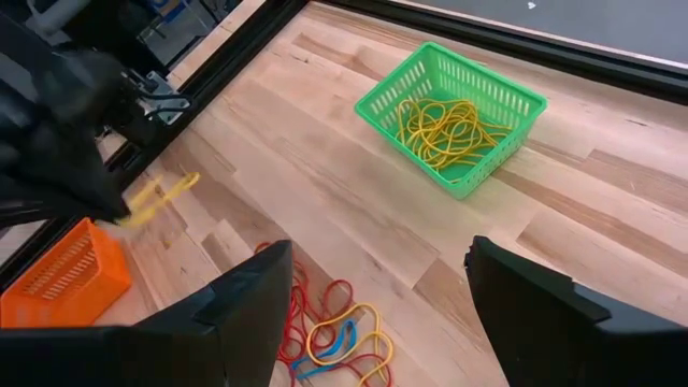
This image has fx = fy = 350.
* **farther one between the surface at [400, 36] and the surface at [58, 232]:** the surface at [58, 232]
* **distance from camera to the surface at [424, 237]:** 33.9 cm
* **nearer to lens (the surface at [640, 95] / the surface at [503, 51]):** the surface at [640, 95]
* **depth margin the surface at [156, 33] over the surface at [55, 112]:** 255.7 cm
